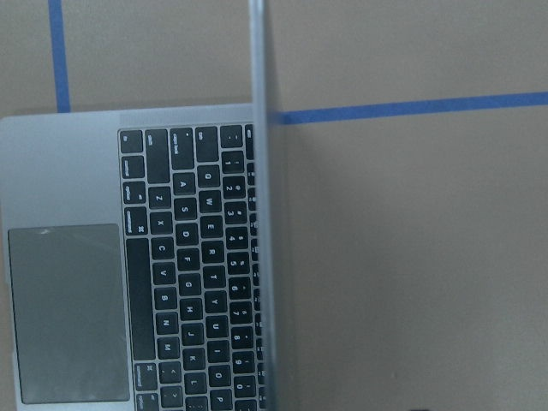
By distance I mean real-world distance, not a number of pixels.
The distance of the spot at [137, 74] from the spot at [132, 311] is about 181 mm.
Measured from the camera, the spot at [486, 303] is 310 mm away.
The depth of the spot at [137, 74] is 306 mm.
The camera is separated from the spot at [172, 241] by 299 mm.
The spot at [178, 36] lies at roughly 306 mm from the camera.
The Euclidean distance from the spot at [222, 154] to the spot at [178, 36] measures 98 mm.
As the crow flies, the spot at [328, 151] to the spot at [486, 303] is 172 mm.
